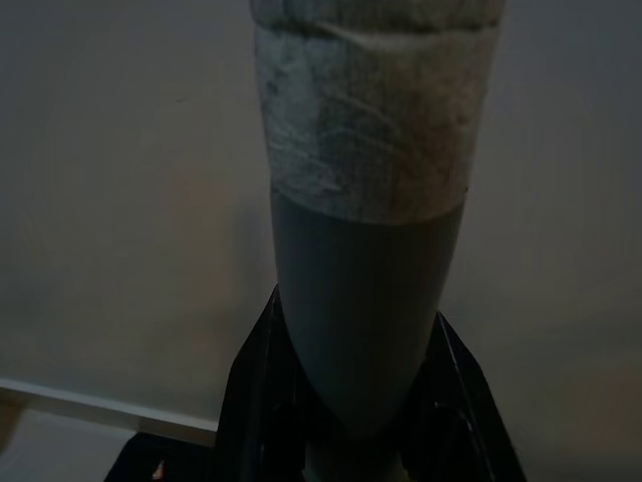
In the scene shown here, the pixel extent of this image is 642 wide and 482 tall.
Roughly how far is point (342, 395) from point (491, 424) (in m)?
0.024

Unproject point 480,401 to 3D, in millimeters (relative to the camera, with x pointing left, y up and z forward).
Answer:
(-26, -27, 67)

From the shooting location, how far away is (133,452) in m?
0.785

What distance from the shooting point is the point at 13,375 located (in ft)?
2.630

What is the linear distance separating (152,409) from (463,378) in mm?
845

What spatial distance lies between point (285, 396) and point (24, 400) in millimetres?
1025

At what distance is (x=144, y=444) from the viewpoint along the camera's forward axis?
2.609 feet

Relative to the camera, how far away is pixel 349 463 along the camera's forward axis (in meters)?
0.072

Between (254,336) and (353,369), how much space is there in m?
0.021

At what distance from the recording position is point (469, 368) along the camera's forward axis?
0.236ft

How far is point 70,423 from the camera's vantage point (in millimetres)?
824

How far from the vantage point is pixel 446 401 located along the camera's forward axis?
6.5 centimetres

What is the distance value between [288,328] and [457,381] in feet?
0.098

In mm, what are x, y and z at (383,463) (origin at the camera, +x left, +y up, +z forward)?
(-11, -41, 74)

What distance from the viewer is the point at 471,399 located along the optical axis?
0.217ft

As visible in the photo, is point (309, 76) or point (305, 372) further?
point (305, 372)

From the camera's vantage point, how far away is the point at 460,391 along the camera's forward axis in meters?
0.067

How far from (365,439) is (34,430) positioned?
1.011 metres

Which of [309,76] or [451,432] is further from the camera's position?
[451,432]

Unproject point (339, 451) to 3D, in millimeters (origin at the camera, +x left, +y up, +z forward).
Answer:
(-3, -37, 71)
